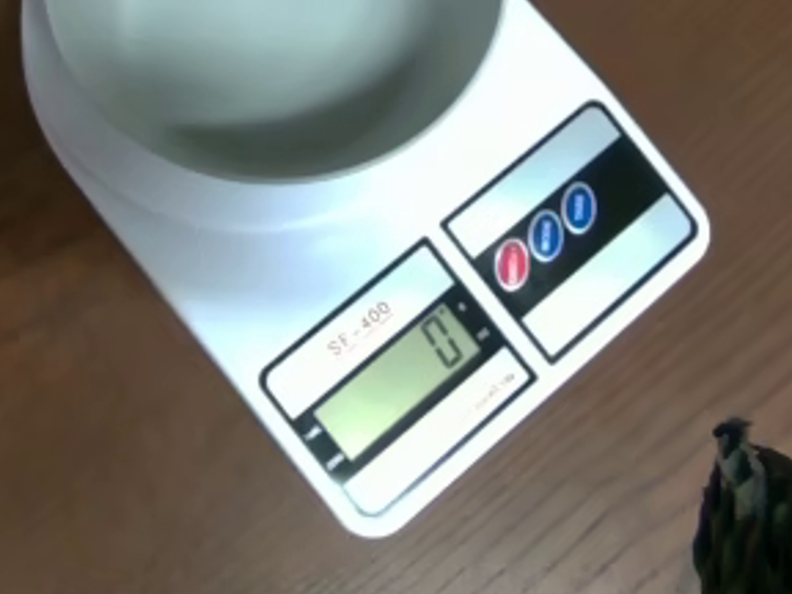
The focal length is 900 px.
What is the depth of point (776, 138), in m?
0.31
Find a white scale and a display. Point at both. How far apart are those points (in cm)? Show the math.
White scale: pixel (402, 292), depth ≈ 27.3 cm
Display: pixel (433, 347), depth ≈ 27.1 cm
Offset in the image plane ≈ 1.9 cm
Depth offset = 27.3 - 27.1 = 0.2 cm
Straight-line distance = √(offset in the image plane² + depth offset²) = √(1.9² + 0.2²) = 1.9 cm
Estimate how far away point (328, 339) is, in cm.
26.8
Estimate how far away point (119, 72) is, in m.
0.26
